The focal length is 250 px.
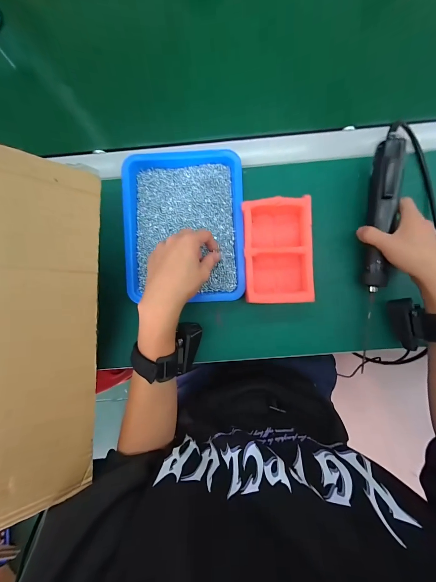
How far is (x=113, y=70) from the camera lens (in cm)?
73.6

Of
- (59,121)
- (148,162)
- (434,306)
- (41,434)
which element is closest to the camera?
(41,434)

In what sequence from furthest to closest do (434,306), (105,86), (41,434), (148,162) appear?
(105,86) → (148,162) → (434,306) → (41,434)

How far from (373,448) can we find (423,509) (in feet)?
1.741

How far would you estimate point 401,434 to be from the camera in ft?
2.020

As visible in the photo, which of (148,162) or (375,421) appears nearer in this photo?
(148,162)

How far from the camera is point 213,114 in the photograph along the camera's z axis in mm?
866

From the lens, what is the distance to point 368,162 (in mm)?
375

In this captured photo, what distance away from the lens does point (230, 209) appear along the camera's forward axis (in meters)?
0.385

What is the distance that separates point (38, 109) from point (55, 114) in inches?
1.78

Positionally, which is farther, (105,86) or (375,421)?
(105,86)

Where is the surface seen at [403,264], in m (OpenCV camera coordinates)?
(0.236, -0.034, 0.324)

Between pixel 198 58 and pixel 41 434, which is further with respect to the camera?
pixel 198 58

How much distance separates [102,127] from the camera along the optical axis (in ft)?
2.612

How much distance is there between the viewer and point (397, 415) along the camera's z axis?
24.69 inches

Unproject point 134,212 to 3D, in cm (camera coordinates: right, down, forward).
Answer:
(-12.6, -11.8, 38.3)

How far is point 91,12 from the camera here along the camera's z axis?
0.640 meters

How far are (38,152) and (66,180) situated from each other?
457 mm

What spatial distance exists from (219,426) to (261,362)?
0.135m

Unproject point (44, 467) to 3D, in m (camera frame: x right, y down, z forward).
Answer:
(-0.186, 0.189, 0.273)

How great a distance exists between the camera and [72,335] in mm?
281

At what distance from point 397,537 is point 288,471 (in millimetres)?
94
